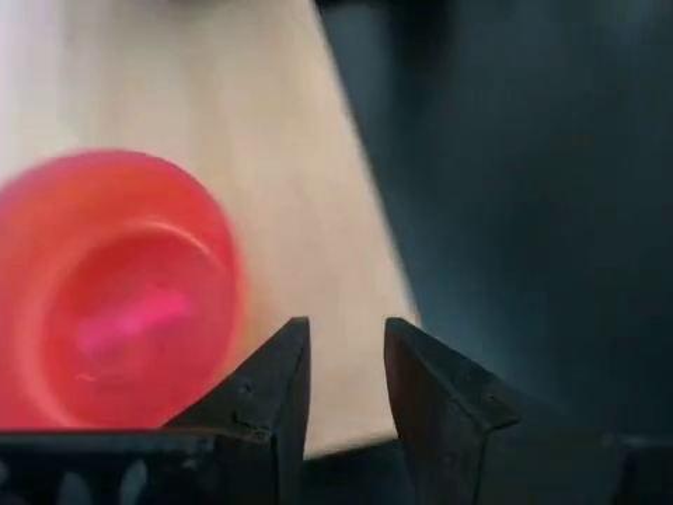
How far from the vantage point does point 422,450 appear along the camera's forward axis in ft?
0.27

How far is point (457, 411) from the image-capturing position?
0.07m

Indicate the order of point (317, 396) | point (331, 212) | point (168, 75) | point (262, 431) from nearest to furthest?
1. point (262, 431)
2. point (317, 396)
3. point (331, 212)
4. point (168, 75)

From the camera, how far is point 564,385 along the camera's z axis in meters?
0.18

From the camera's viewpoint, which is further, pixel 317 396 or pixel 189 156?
pixel 189 156

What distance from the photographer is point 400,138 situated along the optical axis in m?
0.23

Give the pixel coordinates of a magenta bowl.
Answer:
(80, 296)

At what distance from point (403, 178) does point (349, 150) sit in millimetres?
29

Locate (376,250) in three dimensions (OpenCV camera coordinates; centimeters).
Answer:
(1.7, -0.1, 20.4)

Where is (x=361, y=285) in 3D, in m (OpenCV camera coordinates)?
(0.010, 0.014, 0.198)

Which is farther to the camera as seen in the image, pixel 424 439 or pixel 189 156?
pixel 189 156

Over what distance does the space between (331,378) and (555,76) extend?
189 millimetres

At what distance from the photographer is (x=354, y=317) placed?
193 mm

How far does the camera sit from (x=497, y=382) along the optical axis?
0.07m

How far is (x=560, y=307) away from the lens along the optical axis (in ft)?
0.64

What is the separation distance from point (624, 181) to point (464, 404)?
195mm

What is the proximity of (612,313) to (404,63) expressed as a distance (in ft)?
0.51

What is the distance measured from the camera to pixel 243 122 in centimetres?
23.1
